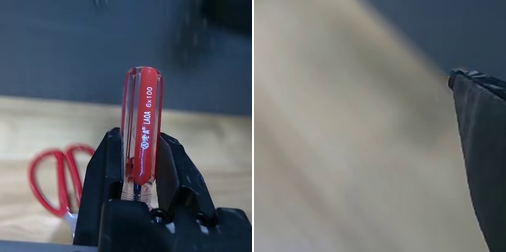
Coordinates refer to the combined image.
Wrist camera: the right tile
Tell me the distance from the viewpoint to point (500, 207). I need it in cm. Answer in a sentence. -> It's roughly 11.0 cm from the lens.
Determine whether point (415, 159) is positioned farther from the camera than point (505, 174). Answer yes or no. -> yes
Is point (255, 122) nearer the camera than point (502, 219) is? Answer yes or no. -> no
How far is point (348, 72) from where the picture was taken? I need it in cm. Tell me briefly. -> 31.1 cm or so.
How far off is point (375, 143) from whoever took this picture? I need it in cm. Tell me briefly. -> Somewhere near 28.9 cm.
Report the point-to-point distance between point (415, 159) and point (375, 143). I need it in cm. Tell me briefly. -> Around 2.3 cm.
